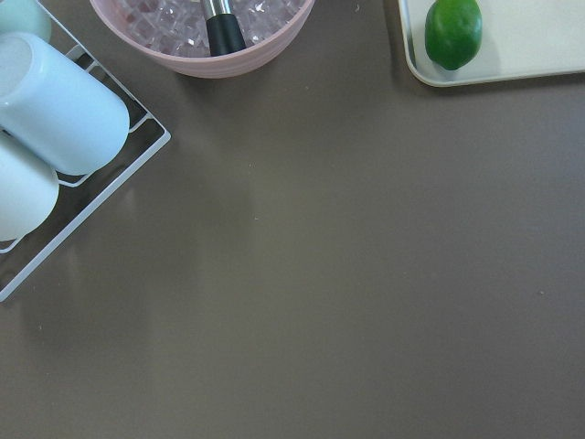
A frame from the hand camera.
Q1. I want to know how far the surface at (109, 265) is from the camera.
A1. 39.8 cm.

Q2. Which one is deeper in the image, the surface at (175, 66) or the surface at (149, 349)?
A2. The surface at (149, 349).

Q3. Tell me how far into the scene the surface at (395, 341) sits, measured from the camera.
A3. 38.1 cm.

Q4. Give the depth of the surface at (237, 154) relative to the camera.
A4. 40.9 cm.

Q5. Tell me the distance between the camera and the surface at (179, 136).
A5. 41.3 cm.

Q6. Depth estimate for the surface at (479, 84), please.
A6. 41.2 cm.

